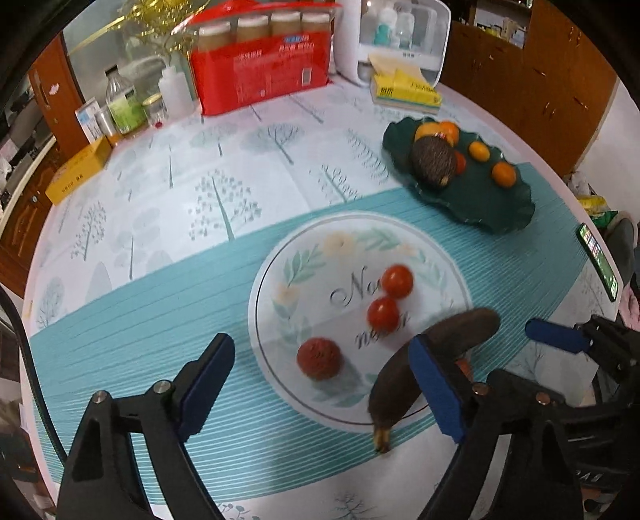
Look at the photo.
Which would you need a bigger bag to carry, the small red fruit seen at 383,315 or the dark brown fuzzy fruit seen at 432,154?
the dark brown fuzzy fruit
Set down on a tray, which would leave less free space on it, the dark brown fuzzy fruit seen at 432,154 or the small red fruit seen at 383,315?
the dark brown fuzzy fruit
